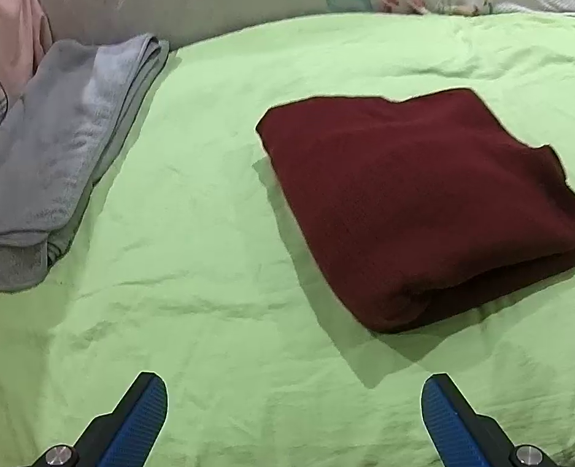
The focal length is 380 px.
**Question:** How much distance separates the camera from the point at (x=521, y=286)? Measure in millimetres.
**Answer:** 249

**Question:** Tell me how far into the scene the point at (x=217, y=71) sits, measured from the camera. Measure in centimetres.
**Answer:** 55.9

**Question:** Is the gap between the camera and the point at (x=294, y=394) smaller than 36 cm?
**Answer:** yes

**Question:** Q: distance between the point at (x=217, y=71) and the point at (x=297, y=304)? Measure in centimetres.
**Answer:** 43.5

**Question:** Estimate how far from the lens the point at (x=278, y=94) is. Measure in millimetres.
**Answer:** 496

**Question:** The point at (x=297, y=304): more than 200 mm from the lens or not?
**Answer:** yes

